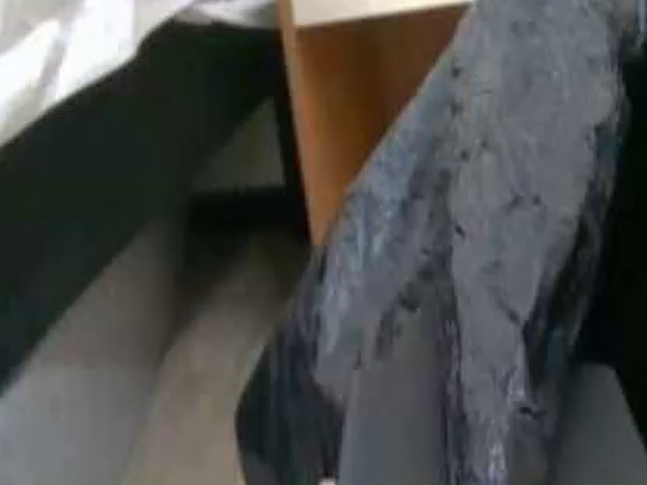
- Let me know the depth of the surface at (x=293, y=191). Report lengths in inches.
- 46.0 inches
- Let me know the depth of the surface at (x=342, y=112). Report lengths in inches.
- 34.5 inches
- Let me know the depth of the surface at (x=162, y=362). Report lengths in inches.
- 36.2 inches
